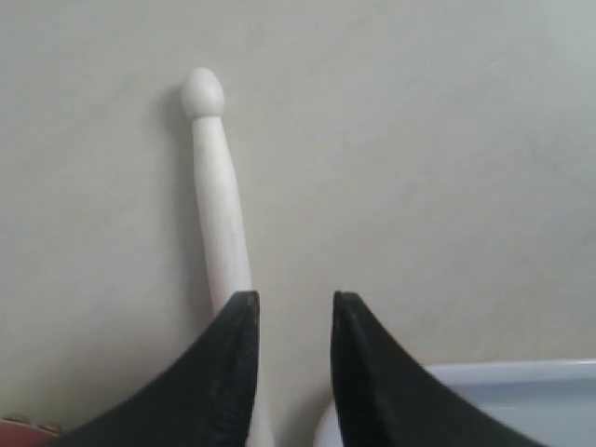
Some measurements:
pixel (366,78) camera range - 0.162 metres
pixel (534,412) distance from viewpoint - 0.160 metres
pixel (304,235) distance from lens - 0.160 metres
